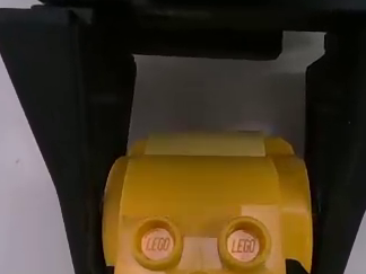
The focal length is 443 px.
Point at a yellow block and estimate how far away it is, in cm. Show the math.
Position in the image: (199, 228)
Edges: (111, 264), (310, 264)
Span in the image = 310 - 111 = 199 px
Real span ≈ 3.9 cm
Depth = focal length * real span / span in the image = 443 * 3.9 / 199 = 8.7 cm
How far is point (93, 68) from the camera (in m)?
0.103
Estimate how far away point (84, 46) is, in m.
0.096
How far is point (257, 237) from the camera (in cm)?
8.2
